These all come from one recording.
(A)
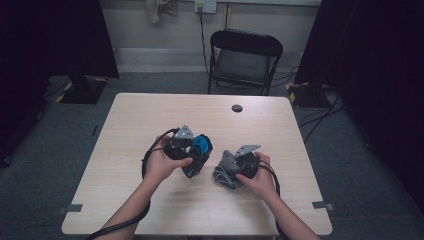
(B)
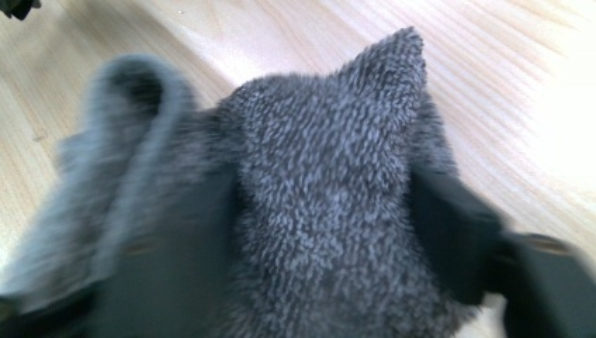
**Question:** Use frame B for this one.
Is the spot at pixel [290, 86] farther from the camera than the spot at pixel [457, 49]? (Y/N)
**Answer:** N.

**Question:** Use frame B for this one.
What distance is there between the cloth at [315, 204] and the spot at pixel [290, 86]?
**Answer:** Around 3.9 cm.

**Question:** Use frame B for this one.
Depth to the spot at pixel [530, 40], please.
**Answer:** Roughly 14.9 cm from the viewpoint.

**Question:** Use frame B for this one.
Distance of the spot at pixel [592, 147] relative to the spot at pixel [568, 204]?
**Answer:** It's about 3.1 cm.

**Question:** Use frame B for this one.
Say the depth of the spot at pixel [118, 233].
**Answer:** About 9.4 cm.

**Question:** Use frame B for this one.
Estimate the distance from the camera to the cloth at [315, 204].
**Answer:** That's 8.3 cm.

